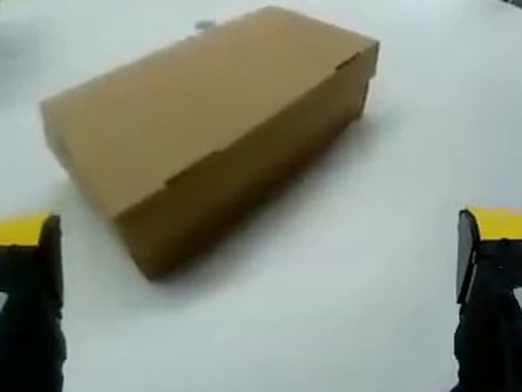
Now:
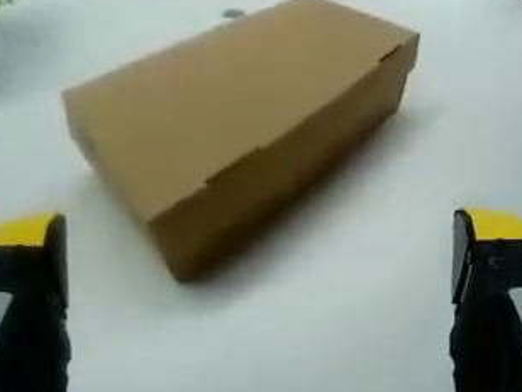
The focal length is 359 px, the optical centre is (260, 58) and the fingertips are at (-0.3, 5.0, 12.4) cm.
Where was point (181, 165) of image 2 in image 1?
[145, 169]
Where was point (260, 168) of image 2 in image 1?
[218, 171]
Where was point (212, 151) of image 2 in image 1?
[174, 155]
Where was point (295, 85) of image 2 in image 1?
[254, 93]
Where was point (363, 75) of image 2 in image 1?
[318, 82]
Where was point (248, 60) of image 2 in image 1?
[212, 70]
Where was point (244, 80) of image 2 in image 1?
[207, 89]
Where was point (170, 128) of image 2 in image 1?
[136, 135]
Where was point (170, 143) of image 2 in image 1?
[135, 149]
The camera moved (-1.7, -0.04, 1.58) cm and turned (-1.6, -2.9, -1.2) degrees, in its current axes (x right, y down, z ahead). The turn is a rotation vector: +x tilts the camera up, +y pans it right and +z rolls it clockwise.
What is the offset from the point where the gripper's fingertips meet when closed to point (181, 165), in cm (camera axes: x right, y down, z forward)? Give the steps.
Match in image 1: (145, 169)
Lens distortion: too large to triangulate
Estimated depth ≈ 19.8 cm
Right of the camera ≈ -4.6 cm
Down from the camera ≈ 6.2 cm
Offset = (right, down, depth) − fingertips = (-4.6, 6.2, 19.8) − (-0.3, 5.0, 12.4) = (-4.3, 1.2, 7.4) cm
Between the fingers? no
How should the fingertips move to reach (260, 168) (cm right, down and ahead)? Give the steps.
Match in image 1: (218, 171)
Lens distortion: small
With the camera's turn undone = (218, 171) rotated by (1.6, 2.9, 1.2) degrees = (234, 159)
Disparity in x = 234 − 260 = -26 px
Pixels from centre = 234 − 260 = -26 px
Depth = (focal length × move right − pixels from centre × move ahead) ÷ disparity = (359 × (-1.7) − (-26) × 1.58) ÷ (-26) = (-610.3 − (-41.08)) ÷ (-26) = -569.22 ÷ (-26) = 21.9 cm
Right of the camera ≈ 0.0 cm
Down from the camera ≈ 7.0 cm
Offset = (right, down, depth) − fingertips = (0.0, 7.0, 21.9) − (-0.3, 5.0, 12.4) = (0.3, 2.0, 9.5) cm
Between the fingers? no
